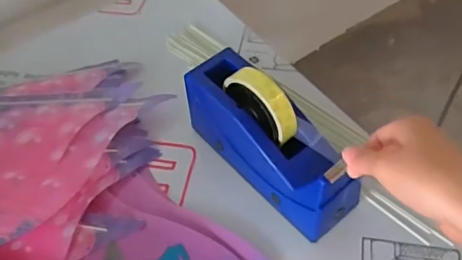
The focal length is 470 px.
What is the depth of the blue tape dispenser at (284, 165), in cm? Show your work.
Edge pixels: (193, 67), (343, 217)
Actual span: about 21.8 cm
Span in the image = sqrt((343 - 193)^2 + (217 - 67)^2) = 212 px
Depth = focal length * actual span / span in the image = 470 * 21.8 / 212 = 48.3 cm
